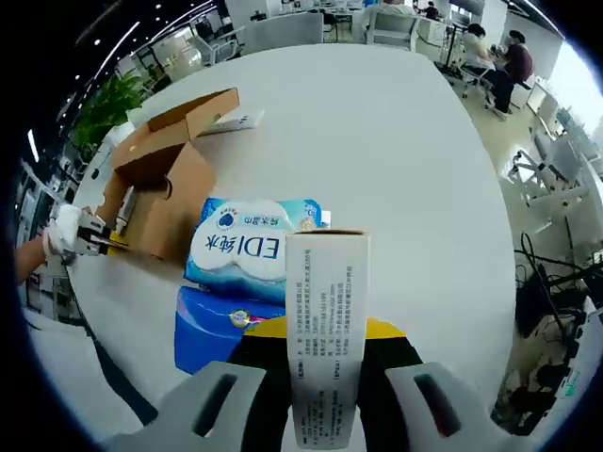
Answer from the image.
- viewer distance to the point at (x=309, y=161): 280 mm
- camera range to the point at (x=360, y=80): 371 mm
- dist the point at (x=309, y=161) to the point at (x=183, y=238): 209 mm
